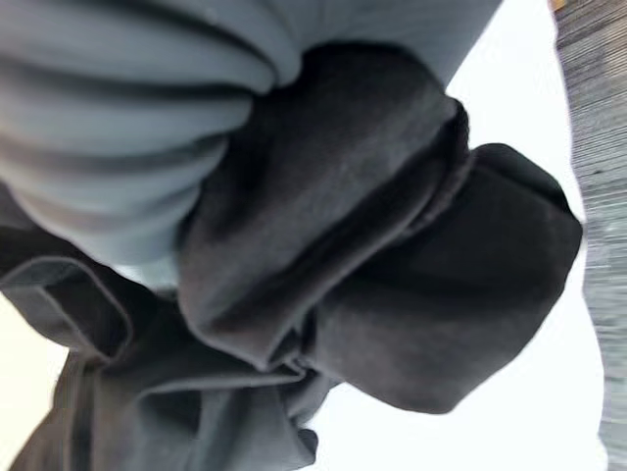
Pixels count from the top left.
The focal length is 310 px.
Which is further into the scene, point (474, 260) or point (26, 315)?
point (26, 315)
How far into the scene is point (200, 221), counting from the camera? Round it.
7cm
Now determine: point (170, 311) or point (400, 204), which is farther from the camera?
point (170, 311)
Quick one: depth of point (133, 369)? Round it.
8cm
How far is point (186, 211) from me, looking through this camera? Round it.
7cm
what is distance between point (133, 369) and point (186, 211)
Round it.
5cm
